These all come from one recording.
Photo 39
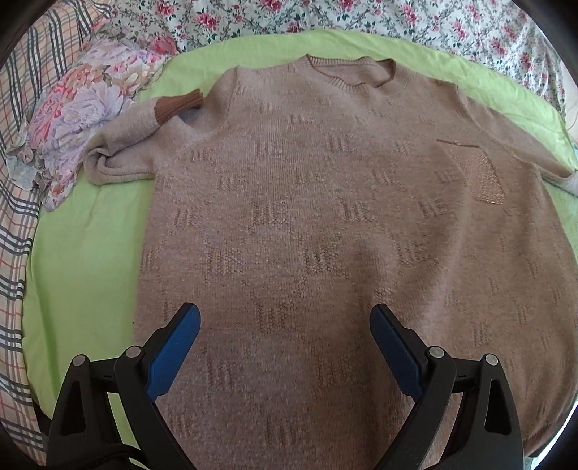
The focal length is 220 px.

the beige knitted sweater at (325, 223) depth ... 6.2in
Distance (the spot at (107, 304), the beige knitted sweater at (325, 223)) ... 8.4in
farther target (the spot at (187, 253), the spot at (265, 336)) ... the spot at (187, 253)
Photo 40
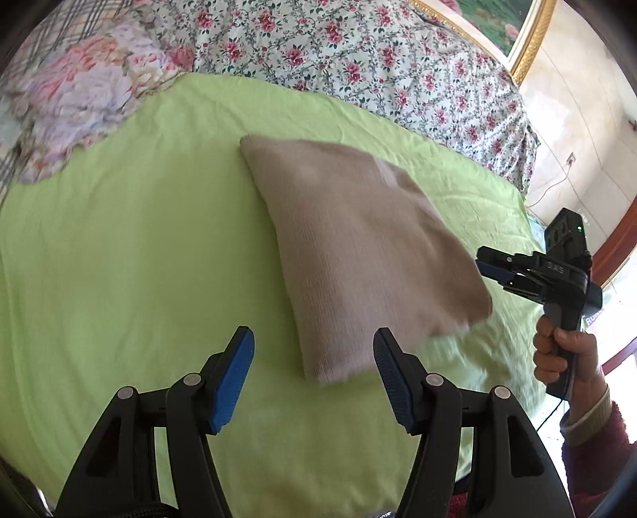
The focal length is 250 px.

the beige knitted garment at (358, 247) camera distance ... 7.7in
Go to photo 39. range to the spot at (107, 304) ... 6.2in
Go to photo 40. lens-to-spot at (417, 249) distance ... 9.2in
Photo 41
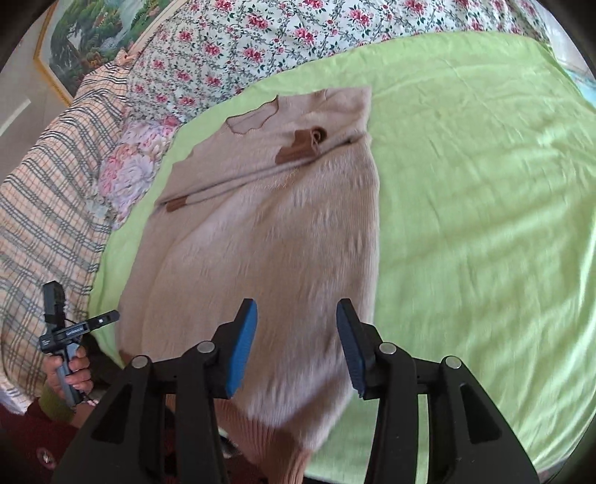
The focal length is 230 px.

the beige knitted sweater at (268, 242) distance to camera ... 8.8in
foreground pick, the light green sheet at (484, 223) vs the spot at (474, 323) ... the spot at (474, 323)
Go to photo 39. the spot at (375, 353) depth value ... 4.3in
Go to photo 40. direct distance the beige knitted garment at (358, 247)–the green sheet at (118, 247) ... 8.5in
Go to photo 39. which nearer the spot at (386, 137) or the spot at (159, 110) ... the spot at (386, 137)
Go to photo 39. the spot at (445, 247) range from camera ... 5.2in
